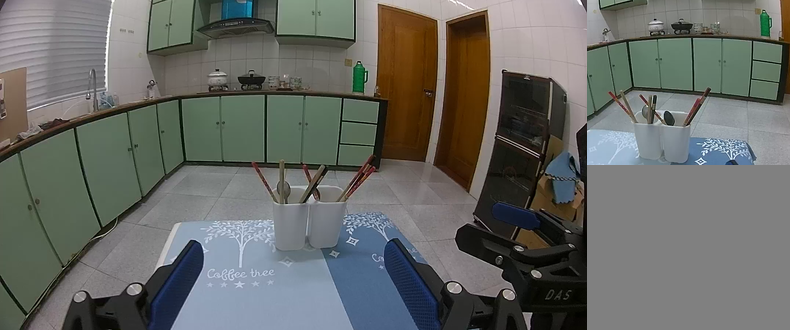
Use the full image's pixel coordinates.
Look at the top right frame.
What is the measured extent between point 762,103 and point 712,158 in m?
1.853

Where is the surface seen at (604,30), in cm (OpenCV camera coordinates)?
(-126.5, -86.2, 244.0)

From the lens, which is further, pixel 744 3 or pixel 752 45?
pixel 744 3

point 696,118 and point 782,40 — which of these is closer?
point 696,118

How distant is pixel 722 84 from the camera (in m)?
2.190

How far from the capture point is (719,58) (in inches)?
82.91

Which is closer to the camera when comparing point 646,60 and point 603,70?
point 603,70

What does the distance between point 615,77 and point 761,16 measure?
2.005 meters

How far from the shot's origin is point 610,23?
8.950 feet

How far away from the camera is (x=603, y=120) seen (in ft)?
5.427

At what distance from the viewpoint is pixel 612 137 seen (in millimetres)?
538

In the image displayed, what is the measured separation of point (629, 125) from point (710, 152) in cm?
130.3

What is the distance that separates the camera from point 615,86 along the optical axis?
2.137 m

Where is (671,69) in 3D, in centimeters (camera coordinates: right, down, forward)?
(-22.7, -17.9, 232.4)

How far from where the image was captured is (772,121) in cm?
165.7

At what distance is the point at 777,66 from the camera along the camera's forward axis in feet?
6.291

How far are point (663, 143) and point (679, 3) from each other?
2.537 m
